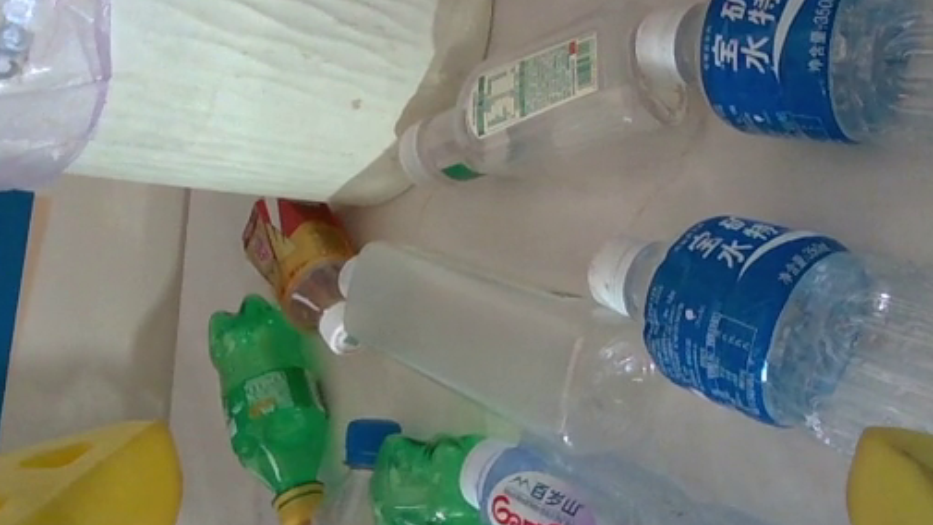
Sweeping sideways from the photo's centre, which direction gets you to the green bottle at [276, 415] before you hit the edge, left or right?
left
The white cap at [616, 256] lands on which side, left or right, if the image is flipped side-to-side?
left
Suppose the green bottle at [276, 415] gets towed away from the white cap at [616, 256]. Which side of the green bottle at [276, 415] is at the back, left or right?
right
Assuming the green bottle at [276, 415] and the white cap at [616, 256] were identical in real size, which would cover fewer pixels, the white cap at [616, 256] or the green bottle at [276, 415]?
the green bottle
